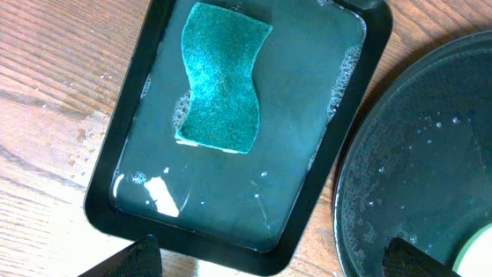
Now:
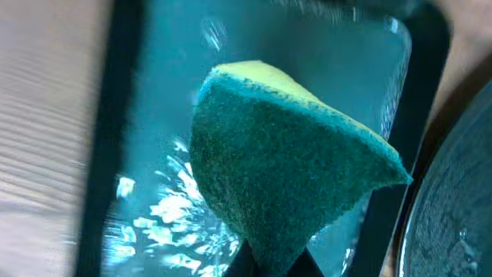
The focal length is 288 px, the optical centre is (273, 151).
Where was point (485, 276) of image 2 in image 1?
[390, 201]
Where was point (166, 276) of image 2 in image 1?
[164, 176]
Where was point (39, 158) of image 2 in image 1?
[68, 64]
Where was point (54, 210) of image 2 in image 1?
[75, 110]
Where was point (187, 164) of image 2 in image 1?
hidden
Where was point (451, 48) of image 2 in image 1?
[392, 40]
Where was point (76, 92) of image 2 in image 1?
[111, 14]
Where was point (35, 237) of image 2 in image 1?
[54, 131]
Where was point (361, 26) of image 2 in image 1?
[337, 11]
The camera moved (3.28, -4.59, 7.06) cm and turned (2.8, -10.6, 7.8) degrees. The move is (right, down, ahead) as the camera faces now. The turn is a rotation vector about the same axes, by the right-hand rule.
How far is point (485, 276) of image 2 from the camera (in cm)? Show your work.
Same point in image 1: (390, 201)
Lens distortion: small
With the camera's turn undone = (390, 201) rotated by (-2.8, 10.6, -7.8) degrees = (467, 199)
Parallax in y = 199 - 276 = -77 px
Pixels from centre = 199 - 151 = 48 px
Depth = (focal length × move down - pixels from centre × move ahead) / parallax = (288 × (-4.59) - 48 × 7.06) / (-77) = (-1321.92 - 338.88) / (-77) = -1660.8 / (-77) = 21.6 cm
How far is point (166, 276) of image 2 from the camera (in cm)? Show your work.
Same point in image 1: (164, 176)
Lens distortion: small
With the camera's turn undone = (164, 176) rotated by (-2.8, 10.6, -7.8) degrees = (226, 199)
Parallax in y = 199 - 276 = -77 px
Pixels from centre = 199 - 151 = 48 px
Depth = (focal length × move down - pixels from centre × move ahead) / parallax = (288 × (-4.59) - 48 × 7.06) / (-77) = (-1321.92 - 338.88) / (-77) = -1660.8 / (-77) = 21.6 cm
